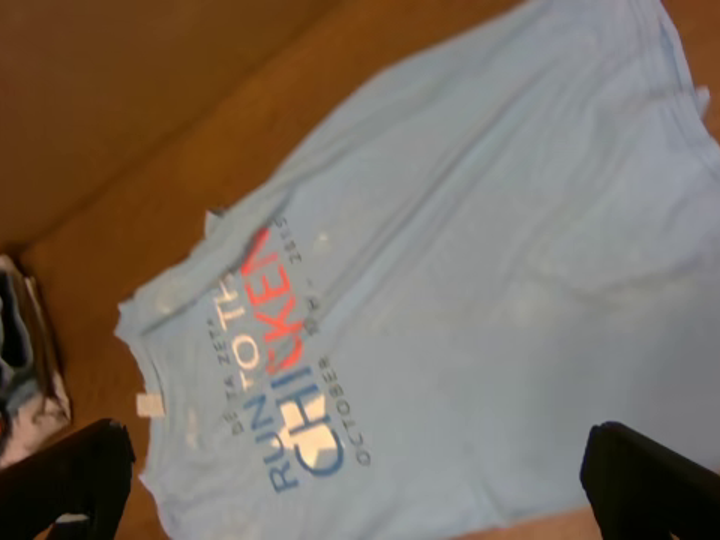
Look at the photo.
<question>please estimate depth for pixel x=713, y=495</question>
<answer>around 6.4cm</answer>
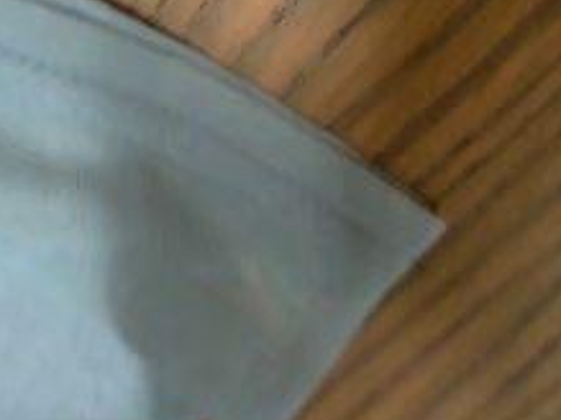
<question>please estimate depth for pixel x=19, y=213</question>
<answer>around 14.9cm</answer>
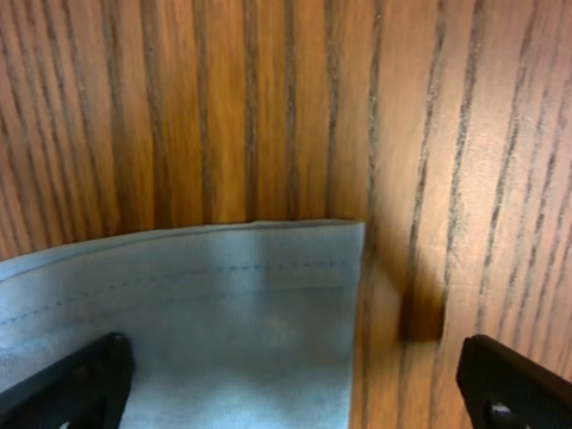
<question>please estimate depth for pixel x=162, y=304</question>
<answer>around 9.4cm</answer>
